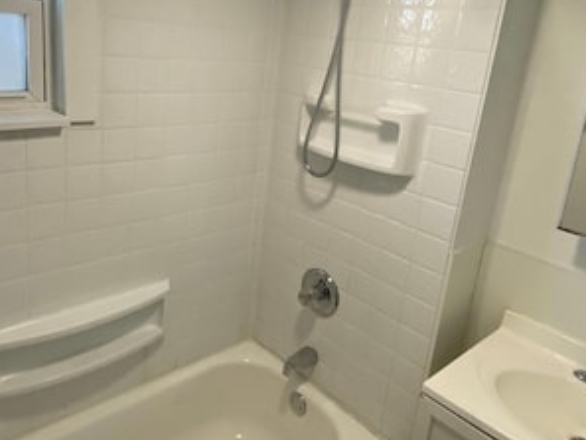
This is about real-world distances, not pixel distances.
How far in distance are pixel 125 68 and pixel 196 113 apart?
32 centimetres

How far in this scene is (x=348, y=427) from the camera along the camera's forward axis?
1946 mm

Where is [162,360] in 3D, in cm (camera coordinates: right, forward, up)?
(-53, 207, -54)

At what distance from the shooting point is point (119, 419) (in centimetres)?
191

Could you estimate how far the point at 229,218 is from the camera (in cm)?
207

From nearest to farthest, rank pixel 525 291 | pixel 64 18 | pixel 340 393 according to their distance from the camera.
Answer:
pixel 64 18
pixel 525 291
pixel 340 393

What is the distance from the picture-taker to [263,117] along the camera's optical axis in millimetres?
1993

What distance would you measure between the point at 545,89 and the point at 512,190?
1.05 ft

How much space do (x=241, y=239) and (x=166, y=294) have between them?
1.26 ft

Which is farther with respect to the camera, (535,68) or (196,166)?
(196,166)

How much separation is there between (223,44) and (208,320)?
1128 mm

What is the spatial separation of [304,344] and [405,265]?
0.62 m

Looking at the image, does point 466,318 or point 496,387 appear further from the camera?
point 466,318

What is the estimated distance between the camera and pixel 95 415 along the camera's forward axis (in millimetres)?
1861

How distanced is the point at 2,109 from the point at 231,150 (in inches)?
32.6

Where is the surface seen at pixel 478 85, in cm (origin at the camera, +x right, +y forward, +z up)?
(50, 143, 38)

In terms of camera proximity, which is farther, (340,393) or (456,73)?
(340,393)

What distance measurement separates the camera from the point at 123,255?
5.84ft

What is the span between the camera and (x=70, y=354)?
1736 mm

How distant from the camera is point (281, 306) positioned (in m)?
2.19

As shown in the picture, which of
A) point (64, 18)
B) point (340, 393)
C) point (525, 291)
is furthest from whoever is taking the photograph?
point (340, 393)

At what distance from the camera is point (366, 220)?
177 centimetres

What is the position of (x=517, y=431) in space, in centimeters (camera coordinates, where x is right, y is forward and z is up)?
(53, 136, -50)
